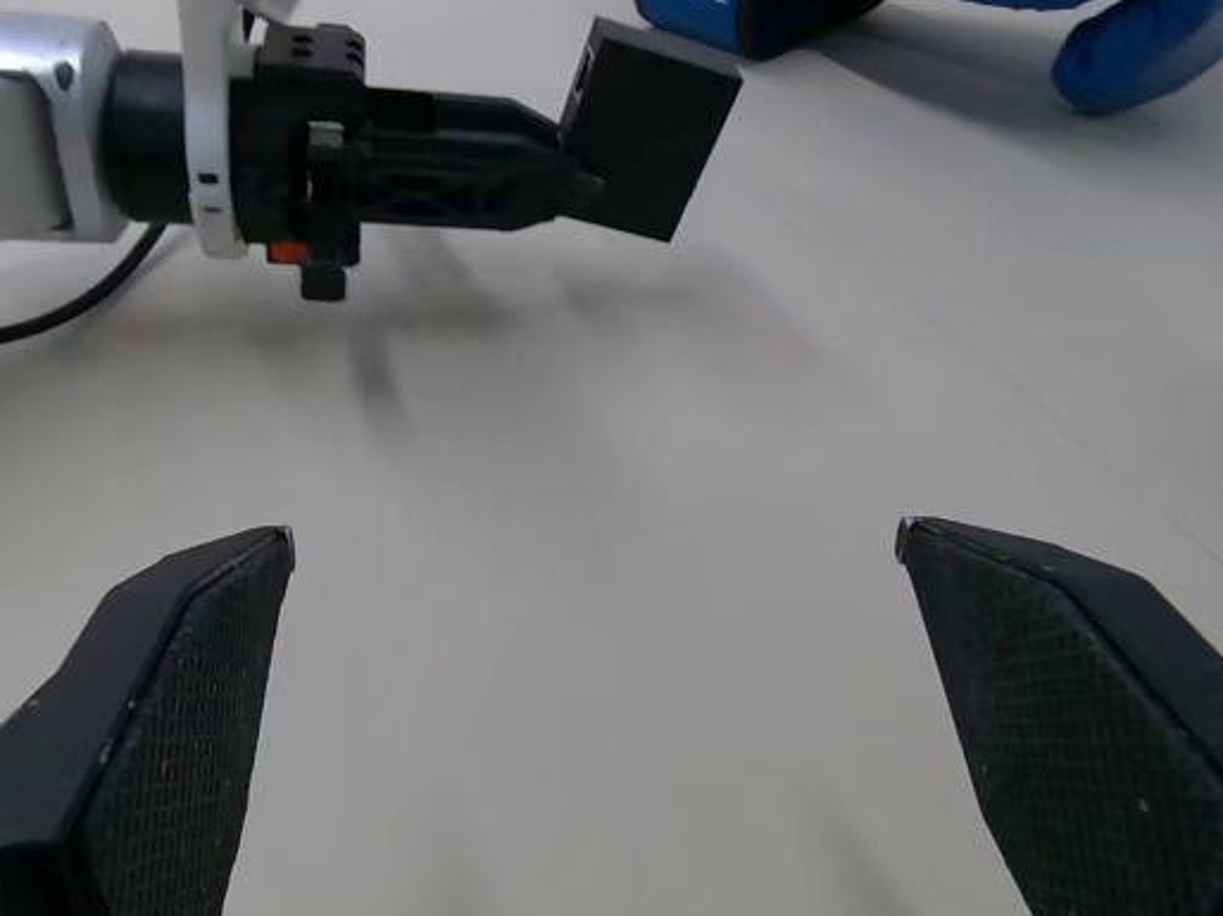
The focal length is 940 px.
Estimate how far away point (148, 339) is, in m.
0.297
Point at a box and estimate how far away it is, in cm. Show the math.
Pixel: (660, 124)
Opposite edges: (606, 224), (671, 43)
Apparent size = √((671 - 606)² + (224 - 43)²) = 192 px
Physical size ≈ 5.7 cm
Depth = focal length · physical size / apparent size = 940 · 5.7 / 192 = 27.9 cm
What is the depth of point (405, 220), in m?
0.278
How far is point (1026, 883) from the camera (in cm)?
7.9
